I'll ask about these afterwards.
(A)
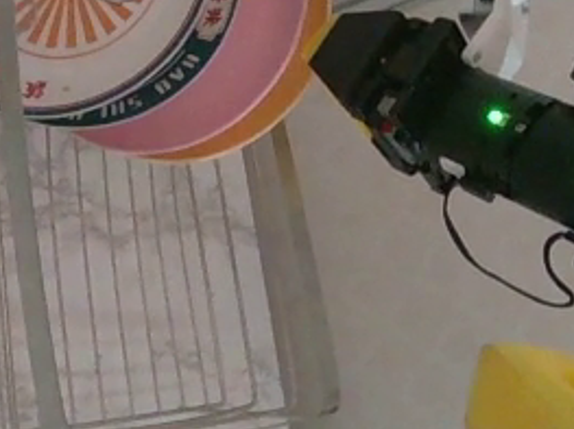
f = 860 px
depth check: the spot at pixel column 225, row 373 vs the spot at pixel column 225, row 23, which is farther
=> spot at pixel column 225, row 373
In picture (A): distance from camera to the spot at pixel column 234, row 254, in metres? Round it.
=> 0.79
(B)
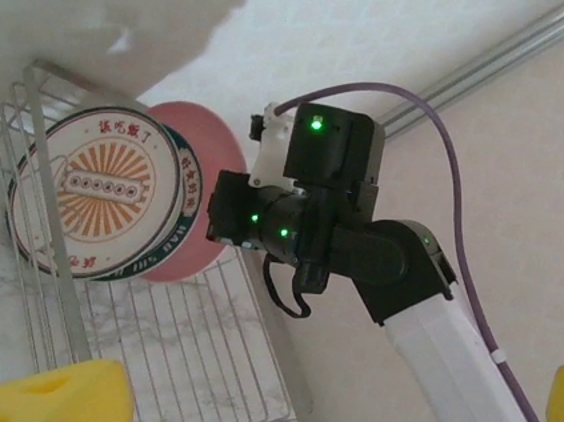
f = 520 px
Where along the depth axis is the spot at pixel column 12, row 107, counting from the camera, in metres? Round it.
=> 0.59
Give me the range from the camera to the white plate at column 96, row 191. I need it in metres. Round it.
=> 0.54
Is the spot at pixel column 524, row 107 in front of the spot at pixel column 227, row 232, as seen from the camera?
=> No
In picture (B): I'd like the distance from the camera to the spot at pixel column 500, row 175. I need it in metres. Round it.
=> 0.77
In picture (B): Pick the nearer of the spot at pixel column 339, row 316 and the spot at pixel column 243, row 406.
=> spot at pixel column 243, row 406
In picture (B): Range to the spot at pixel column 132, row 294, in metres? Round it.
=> 0.64
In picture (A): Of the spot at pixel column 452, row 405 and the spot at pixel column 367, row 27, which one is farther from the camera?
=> spot at pixel column 452, row 405
